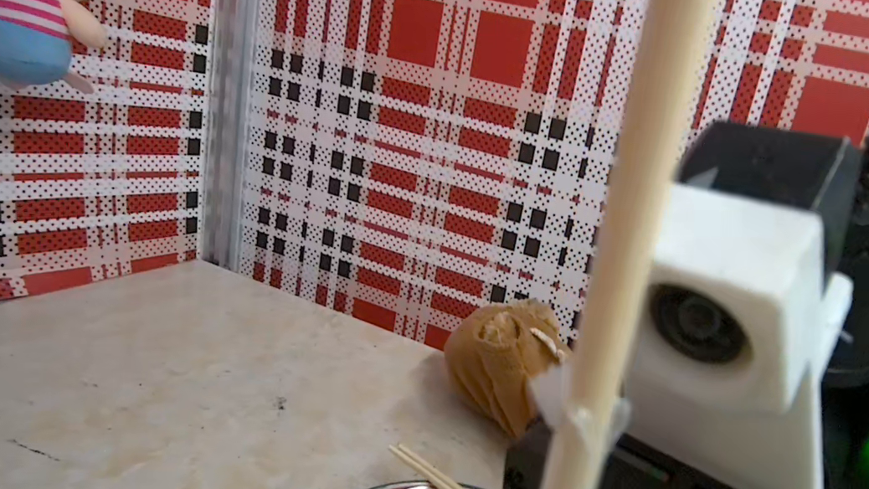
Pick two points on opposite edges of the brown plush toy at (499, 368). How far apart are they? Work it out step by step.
Actual size ≈ 11.1 cm
Edges: (471, 404), (547, 307)
Apparent size = √((547 − 471)² + (404 − 307)²) = 123 px
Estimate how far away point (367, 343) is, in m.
0.638
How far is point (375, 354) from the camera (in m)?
0.619
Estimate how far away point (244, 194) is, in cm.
80.4
